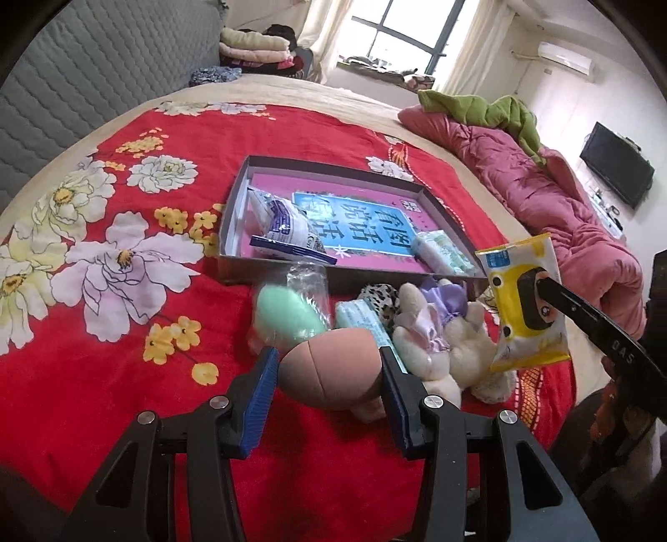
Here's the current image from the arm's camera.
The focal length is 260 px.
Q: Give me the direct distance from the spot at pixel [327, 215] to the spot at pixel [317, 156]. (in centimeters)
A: 19.4 cm
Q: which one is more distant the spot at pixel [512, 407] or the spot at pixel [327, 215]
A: The spot at pixel [327, 215]
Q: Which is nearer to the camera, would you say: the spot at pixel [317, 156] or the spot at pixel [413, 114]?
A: The spot at pixel [317, 156]
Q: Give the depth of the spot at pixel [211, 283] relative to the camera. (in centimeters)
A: 18.7 cm
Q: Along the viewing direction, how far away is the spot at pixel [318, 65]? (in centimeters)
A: 180.5 cm
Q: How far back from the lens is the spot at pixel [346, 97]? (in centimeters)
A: 116.4 cm
